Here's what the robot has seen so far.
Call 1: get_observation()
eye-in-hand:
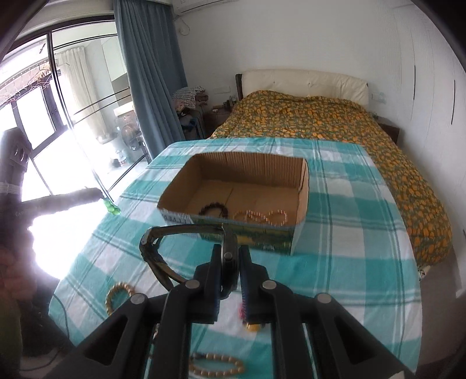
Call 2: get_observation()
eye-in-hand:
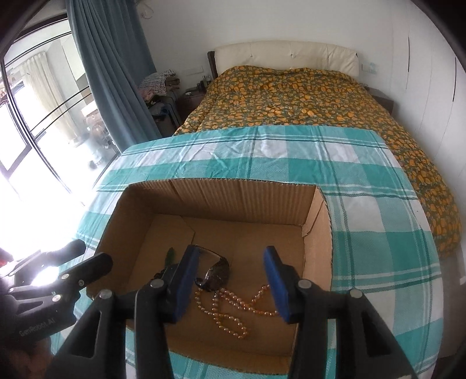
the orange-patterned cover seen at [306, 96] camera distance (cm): 124
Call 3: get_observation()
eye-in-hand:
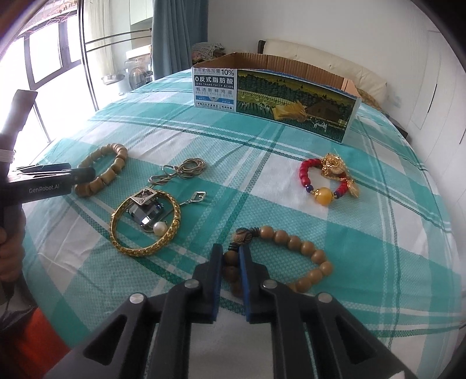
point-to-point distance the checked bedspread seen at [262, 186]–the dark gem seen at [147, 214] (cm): 11
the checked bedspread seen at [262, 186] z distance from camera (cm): 17
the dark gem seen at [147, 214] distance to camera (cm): 14
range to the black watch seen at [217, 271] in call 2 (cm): 21
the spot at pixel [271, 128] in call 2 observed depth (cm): 46
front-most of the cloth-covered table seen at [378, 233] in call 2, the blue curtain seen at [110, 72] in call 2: cloth-covered table
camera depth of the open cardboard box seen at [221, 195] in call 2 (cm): 24
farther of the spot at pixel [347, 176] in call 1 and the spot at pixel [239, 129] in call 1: spot at pixel [239, 129] in call 1
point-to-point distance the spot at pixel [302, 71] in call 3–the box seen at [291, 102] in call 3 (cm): 20
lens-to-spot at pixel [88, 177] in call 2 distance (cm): 224
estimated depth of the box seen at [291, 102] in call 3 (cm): 23
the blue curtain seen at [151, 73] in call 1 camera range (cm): 139
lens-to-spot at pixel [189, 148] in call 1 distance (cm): 74
